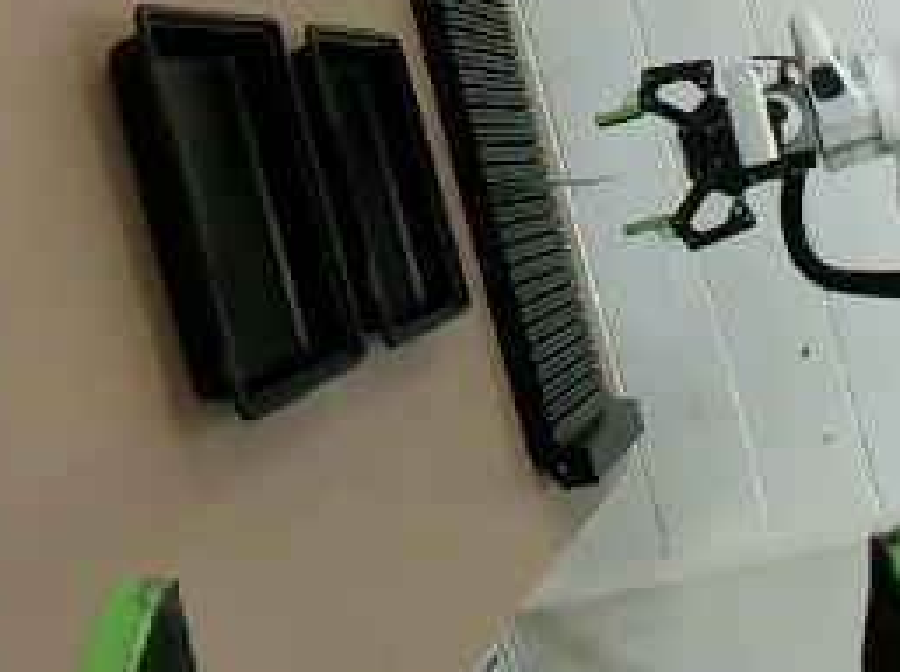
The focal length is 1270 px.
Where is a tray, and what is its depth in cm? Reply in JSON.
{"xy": [225, 96], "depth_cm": 64.2}
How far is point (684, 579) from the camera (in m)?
2.131
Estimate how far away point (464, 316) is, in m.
0.891
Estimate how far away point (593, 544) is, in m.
2.175
